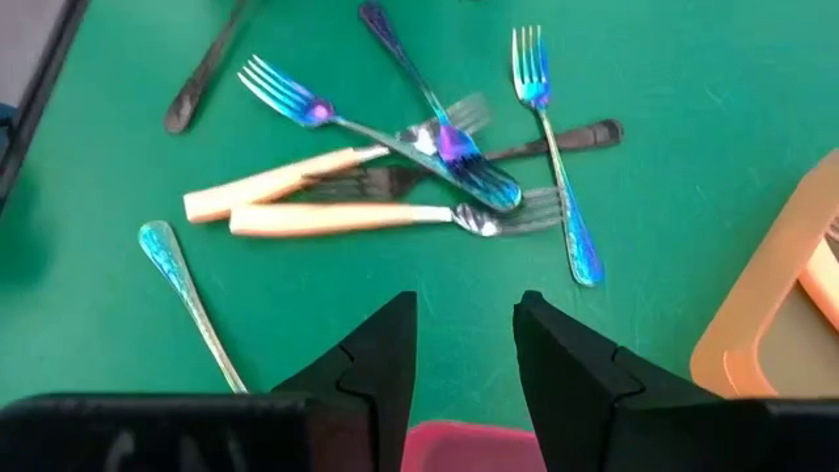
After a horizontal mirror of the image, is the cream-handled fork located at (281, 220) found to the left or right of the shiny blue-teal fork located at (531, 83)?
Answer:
right
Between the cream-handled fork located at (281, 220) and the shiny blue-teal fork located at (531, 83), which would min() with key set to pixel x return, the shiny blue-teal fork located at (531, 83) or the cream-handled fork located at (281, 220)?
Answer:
the cream-handled fork
